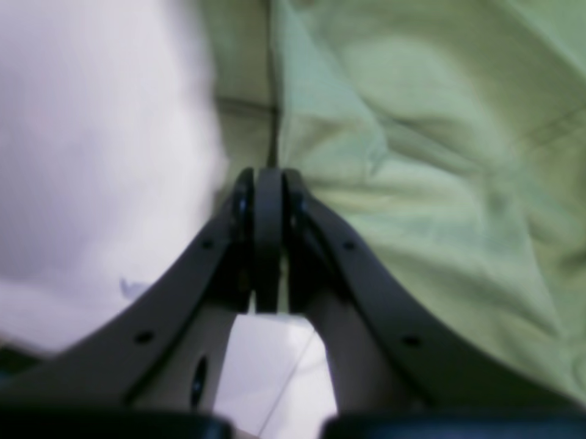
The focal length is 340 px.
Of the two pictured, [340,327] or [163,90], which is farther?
[163,90]

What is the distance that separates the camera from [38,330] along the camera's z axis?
0.732 ft

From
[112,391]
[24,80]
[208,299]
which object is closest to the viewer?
[112,391]

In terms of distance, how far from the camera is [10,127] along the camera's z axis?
19.2 cm

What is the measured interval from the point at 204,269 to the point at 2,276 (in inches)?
8.89

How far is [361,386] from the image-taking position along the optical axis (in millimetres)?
68

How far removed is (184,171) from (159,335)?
162 mm

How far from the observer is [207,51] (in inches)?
7.39

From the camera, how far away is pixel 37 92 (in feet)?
0.619

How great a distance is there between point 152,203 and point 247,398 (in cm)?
15.8

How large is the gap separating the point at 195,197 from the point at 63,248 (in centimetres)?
9.5

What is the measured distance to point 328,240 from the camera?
0.084 m

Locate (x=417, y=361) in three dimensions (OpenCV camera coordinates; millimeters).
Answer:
(20, 22, 53)

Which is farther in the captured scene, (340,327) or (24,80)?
(24,80)

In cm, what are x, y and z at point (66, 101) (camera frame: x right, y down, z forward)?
(-13.4, -7.0, 19.1)

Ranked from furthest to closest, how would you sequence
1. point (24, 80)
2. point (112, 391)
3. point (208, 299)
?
1. point (24, 80)
2. point (208, 299)
3. point (112, 391)

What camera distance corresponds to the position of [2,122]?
0.191 m

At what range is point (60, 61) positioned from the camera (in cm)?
18.6

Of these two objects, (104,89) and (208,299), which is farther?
(104,89)

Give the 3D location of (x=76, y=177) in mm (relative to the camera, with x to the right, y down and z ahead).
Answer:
(-136, -26, 203)

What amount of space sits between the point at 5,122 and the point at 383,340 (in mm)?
244

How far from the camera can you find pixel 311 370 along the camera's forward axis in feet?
0.799

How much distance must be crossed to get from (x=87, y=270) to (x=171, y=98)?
0.412 ft
